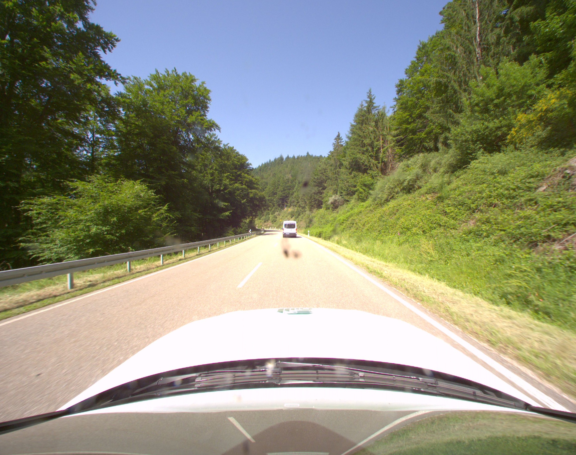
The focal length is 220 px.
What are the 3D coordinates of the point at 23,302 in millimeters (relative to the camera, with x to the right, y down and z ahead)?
(-5812, 1623, 4654)

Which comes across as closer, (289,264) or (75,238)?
(289,264)

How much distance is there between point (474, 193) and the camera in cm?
1002

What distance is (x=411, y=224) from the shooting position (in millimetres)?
12859

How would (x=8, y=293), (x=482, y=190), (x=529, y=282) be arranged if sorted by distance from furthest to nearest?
1. (x=482, y=190)
2. (x=8, y=293)
3. (x=529, y=282)

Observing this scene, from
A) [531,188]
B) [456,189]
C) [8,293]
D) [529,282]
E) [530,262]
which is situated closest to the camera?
[529,282]

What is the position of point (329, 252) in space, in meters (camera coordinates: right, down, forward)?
(2.20, 1.56, 12.75)

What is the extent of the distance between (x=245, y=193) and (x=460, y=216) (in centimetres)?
6292

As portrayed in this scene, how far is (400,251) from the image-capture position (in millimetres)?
10911

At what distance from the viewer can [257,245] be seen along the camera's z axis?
1848 cm

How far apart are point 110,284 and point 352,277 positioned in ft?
23.0

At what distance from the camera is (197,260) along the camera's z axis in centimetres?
1063

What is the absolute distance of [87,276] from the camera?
8.01m

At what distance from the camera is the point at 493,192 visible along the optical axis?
8905mm

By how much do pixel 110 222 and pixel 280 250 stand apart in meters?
11.3

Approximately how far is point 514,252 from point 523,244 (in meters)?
0.57

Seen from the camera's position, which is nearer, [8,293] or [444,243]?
[8,293]

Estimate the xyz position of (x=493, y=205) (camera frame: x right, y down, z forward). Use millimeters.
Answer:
(8338, -842, 8932)

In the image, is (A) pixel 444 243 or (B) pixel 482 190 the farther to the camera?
(B) pixel 482 190

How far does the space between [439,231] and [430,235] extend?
2.28ft

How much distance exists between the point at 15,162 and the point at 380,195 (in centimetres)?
3081

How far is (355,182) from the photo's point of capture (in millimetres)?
36846

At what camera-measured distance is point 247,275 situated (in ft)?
22.9
